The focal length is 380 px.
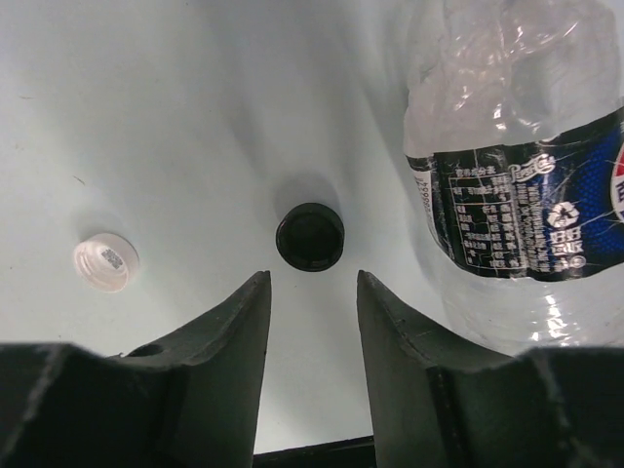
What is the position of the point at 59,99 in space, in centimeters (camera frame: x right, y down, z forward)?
(-11.6, -6.2, 17.1)

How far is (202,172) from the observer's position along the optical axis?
17.6cm

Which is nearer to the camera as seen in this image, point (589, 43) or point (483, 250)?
point (589, 43)

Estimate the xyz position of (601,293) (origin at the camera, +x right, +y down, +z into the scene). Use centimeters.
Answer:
(9.1, 1.8, 12.1)

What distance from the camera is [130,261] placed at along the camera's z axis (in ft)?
0.653

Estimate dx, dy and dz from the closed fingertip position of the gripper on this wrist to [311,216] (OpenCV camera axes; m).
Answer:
(-0.001, -0.025, 0.016)

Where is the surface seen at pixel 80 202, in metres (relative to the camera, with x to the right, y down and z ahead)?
(-0.121, -0.017, 0.193)

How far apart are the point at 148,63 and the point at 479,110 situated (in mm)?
133

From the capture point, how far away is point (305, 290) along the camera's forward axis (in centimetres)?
19.7

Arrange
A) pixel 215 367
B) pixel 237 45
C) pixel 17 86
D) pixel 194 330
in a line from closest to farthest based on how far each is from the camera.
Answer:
1. pixel 215 367
2. pixel 194 330
3. pixel 237 45
4. pixel 17 86

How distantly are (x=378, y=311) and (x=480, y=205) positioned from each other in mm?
42

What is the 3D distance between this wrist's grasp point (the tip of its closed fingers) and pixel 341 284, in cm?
4.5

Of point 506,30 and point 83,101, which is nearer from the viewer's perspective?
point 506,30

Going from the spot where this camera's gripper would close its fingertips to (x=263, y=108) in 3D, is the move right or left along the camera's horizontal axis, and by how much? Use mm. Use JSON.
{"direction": "left", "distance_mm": 21}

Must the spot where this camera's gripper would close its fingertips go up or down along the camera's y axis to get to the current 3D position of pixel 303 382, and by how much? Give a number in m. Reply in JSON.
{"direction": "down", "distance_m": 0.071}

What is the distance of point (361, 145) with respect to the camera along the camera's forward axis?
16.0 cm

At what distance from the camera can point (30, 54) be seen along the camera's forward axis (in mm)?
163

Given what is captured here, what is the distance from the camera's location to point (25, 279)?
22.3 cm

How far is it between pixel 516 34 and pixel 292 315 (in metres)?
0.158

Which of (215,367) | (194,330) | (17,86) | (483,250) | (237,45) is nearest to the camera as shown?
(215,367)

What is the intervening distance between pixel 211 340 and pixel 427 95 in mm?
87

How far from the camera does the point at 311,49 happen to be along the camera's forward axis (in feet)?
0.481

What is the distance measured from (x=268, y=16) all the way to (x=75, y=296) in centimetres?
19.0

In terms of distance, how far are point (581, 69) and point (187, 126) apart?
143 mm

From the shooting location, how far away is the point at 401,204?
0.169 meters

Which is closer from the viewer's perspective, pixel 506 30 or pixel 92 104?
pixel 506 30

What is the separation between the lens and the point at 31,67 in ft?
0.545
